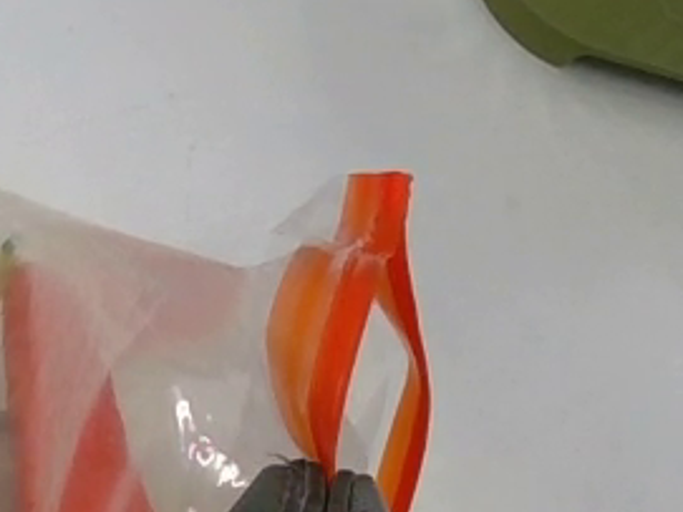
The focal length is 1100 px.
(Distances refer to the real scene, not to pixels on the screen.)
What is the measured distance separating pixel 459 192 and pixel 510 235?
0.03 metres

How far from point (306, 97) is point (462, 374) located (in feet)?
0.47

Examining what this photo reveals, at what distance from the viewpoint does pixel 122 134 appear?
0.45 metres

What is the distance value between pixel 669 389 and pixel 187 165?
23.9 cm

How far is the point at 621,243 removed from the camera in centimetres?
53.0

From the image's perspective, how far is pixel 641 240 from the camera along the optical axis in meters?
0.54

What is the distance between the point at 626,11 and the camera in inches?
20.65

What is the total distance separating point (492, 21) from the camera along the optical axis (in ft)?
1.87

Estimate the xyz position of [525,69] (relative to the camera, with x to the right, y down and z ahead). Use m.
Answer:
(0.093, -0.093, 0.562)

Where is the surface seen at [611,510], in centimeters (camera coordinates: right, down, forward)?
(11.4, 10.8, 45.3)

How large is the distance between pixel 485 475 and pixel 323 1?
9.36 inches

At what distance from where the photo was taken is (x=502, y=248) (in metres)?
0.50

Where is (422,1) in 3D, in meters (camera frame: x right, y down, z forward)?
(0.040, -0.125, 0.557)

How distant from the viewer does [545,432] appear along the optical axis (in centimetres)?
45.9

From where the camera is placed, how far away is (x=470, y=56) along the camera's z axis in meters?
0.55

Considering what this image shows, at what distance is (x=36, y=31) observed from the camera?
460 millimetres

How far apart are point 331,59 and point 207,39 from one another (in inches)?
2.31
